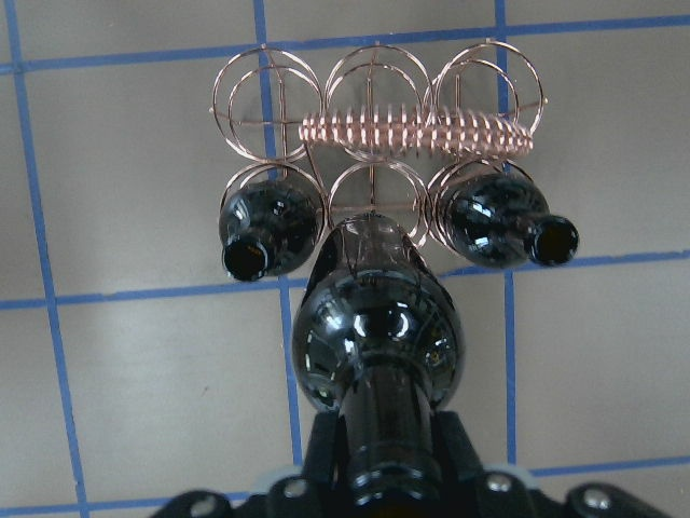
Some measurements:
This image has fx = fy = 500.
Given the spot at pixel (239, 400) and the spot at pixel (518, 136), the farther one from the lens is the spot at pixel (239, 400).
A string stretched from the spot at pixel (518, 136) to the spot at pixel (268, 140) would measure 0.32 metres.
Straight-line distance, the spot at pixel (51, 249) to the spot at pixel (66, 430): 0.20 metres.
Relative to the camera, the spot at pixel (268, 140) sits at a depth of 0.50 metres.
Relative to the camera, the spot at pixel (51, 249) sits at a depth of 0.52 metres.
